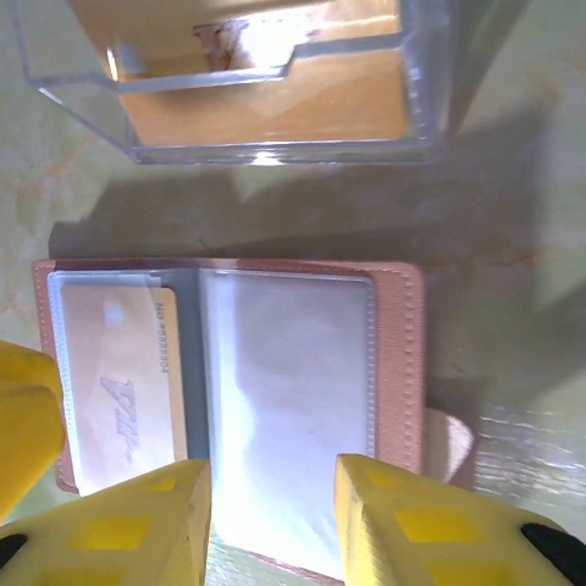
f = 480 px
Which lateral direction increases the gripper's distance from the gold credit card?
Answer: right
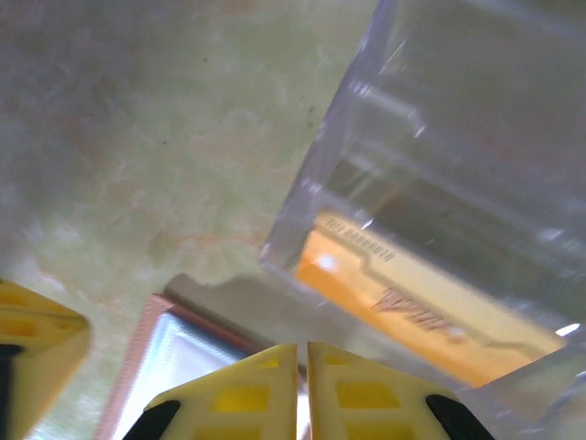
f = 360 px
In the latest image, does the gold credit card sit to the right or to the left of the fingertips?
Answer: right
